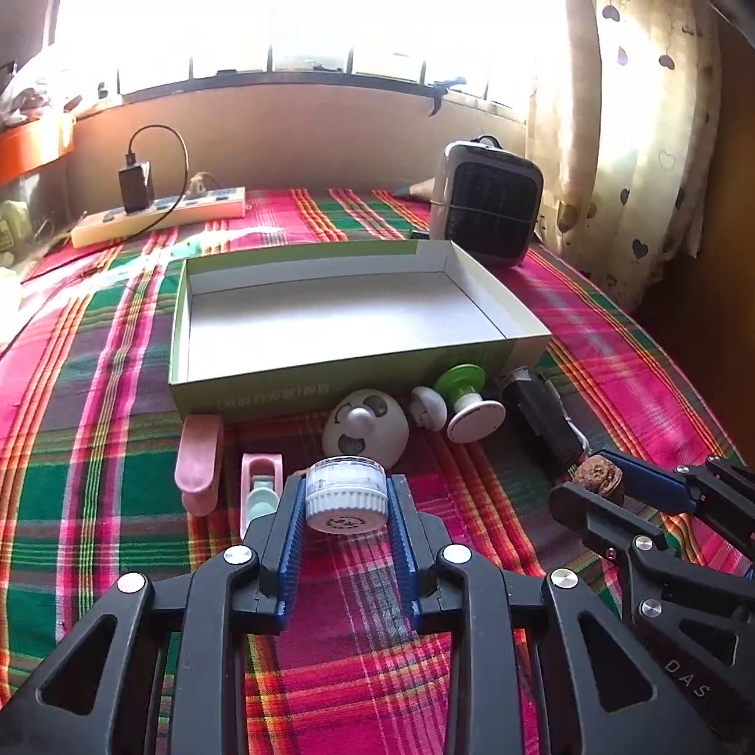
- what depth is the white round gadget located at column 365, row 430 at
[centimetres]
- 17 cm
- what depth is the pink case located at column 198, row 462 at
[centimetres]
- 15 cm
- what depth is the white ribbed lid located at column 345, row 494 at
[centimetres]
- 11 cm
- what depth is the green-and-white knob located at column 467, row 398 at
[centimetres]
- 18 cm
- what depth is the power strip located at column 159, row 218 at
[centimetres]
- 38 cm
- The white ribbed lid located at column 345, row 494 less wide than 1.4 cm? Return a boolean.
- false
